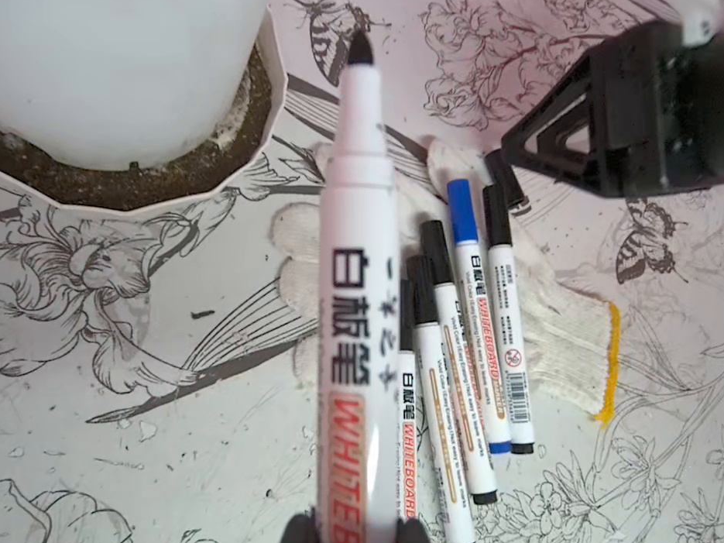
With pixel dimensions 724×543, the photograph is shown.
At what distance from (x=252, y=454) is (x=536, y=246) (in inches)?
8.04

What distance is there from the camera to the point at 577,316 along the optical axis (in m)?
0.316

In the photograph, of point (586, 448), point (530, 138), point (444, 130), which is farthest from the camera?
point (444, 130)

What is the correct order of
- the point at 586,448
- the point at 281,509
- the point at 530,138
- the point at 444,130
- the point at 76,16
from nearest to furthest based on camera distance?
the point at 76,16, the point at 281,509, the point at 530,138, the point at 586,448, the point at 444,130

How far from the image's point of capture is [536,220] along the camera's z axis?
0.338 m

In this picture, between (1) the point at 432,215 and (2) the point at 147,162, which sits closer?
(2) the point at 147,162

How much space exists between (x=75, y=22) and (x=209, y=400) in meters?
0.152

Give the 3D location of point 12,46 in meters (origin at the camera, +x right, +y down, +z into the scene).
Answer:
(-0.108, -0.065, 0.158)

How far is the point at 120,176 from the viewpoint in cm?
24.5

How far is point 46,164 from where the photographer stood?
23.0 cm

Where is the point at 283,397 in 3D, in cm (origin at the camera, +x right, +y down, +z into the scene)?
(-3.8, 5.6, 25.0)

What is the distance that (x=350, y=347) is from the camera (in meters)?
0.079

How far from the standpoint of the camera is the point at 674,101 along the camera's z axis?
0.216 metres

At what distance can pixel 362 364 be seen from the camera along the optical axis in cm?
7.9

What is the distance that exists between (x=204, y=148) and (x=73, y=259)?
0.079m

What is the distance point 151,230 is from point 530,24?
312 millimetres

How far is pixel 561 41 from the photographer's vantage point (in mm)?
399

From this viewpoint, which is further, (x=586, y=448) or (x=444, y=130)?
(x=444, y=130)

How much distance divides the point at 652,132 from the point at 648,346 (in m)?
0.179

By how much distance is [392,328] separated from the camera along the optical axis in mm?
80

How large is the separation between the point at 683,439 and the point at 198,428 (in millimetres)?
294

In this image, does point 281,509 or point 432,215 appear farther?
point 432,215

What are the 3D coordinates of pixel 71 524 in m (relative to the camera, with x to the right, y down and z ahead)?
(-0.114, 0.093, 0.208)
